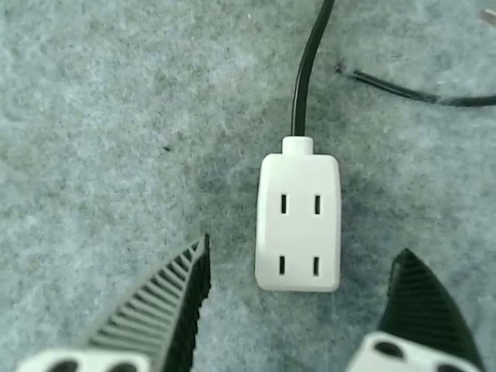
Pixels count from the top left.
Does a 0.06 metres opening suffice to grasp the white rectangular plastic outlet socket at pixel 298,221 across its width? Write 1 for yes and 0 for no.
1

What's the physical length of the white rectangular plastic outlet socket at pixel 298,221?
0.05 metres.

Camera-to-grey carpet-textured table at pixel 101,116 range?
0.15 metres.

